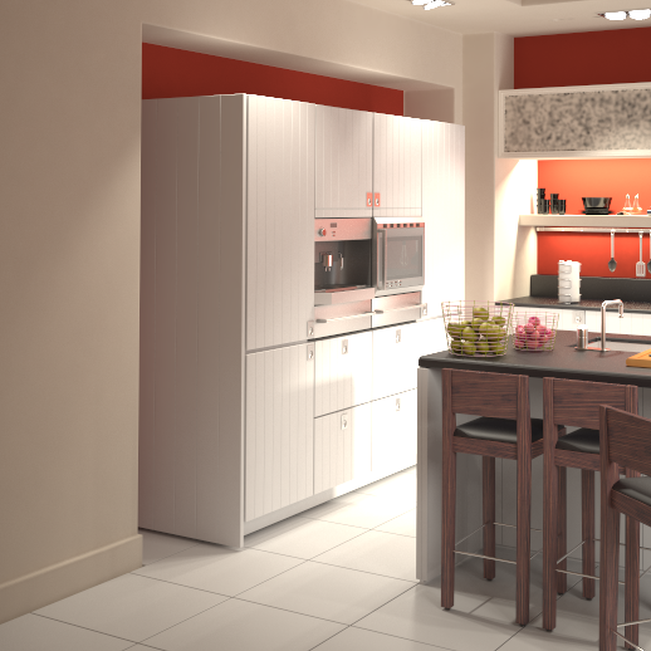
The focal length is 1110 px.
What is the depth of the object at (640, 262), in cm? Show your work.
Endpoints: (640, 232), (640, 277)
True span: about 34.5 cm
Span in pixels = 277 - 232 = 45 px
Distance from the camera = focal length * true span / span in pixels = 1110 * 34.5 / 45 = 851.0 cm
